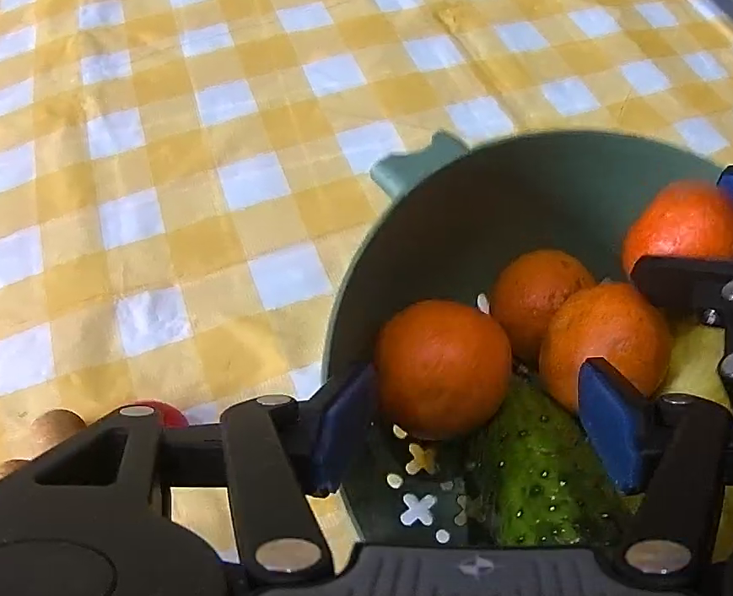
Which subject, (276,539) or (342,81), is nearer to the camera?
(276,539)

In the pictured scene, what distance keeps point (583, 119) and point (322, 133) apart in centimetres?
14.4

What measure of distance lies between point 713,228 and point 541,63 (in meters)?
0.213

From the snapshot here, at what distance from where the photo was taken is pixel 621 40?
363mm

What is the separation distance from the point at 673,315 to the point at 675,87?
0.706 ft

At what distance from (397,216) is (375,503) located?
0.280ft

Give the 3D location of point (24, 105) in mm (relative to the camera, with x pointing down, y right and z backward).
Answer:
(-101, -201, -311)

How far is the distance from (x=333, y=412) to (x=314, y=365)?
5.26 inches

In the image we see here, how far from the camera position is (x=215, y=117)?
31.1 cm

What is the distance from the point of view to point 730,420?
0.090 metres

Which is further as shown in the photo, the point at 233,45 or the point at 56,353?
the point at 233,45

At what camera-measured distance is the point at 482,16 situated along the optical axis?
36.5cm

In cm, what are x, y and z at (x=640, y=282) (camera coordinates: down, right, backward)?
(-0.4, 8.3, -18.0)

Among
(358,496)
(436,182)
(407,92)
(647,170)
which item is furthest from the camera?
(407,92)

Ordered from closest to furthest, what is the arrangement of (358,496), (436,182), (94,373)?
(358,496)
(436,182)
(94,373)

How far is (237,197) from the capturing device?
0.288 meters

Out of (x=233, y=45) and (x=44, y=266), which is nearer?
(x=44, y=266)

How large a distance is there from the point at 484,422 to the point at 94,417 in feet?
0.496

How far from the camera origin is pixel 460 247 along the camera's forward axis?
0.221m

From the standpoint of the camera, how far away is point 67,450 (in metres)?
0.087

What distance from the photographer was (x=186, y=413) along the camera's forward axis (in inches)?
9.33

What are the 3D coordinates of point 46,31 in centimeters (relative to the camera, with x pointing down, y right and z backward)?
(-15.9, -21.2, -34.0)

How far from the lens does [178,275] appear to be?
0.266m
